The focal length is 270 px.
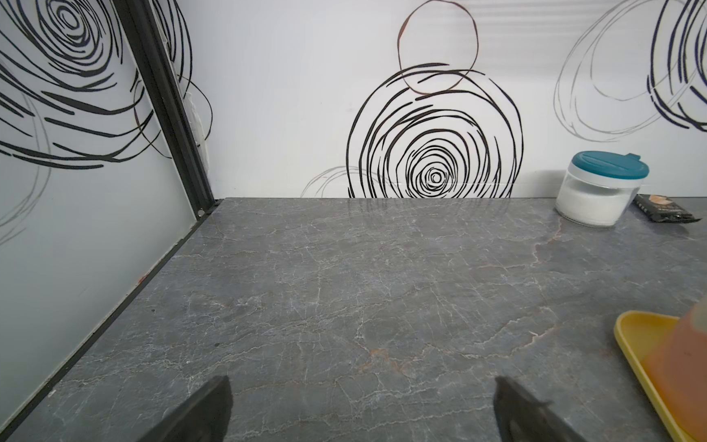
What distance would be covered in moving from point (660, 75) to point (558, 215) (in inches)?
10.05

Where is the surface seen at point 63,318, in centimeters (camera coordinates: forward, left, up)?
(29.6, 30.8, -9.8)

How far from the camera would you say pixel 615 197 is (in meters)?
0.357

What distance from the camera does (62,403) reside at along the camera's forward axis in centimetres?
21.3

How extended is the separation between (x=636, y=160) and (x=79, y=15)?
0.722 meters

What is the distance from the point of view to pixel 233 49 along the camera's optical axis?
0.439 metres

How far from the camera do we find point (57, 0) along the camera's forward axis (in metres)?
0.310

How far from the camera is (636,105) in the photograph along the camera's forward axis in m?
0.433

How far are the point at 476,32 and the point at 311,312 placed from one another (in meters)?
0.434

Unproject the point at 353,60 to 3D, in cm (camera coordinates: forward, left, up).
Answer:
(43.6, 0.0, 23.3)

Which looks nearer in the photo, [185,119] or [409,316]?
[409,316]

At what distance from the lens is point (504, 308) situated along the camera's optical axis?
26.8cm

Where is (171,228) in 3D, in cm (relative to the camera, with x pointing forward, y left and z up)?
(45.6, 29.7, -1.3)

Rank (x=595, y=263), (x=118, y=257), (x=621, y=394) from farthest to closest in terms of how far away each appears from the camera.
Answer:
1. (x=118, y=257)
2. (x=595, y=263)
3. (x=621, y=394)

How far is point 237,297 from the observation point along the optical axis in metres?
0.296

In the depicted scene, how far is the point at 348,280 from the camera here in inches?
12.22

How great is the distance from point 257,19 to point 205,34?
8.5 cm

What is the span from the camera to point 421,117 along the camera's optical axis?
465mm

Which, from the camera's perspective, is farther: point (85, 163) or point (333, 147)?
point (333, 147)

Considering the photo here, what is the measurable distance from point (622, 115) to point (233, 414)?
0.656 m

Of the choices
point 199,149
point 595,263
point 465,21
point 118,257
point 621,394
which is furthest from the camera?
point 199,149

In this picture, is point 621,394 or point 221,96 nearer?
point 621,394

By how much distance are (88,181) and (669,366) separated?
1.895 feet
